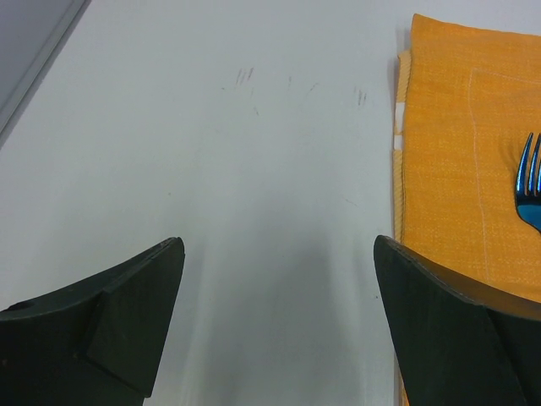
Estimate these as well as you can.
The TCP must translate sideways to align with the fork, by 6.1 in to the right.
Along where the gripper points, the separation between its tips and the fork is 2.2 in.
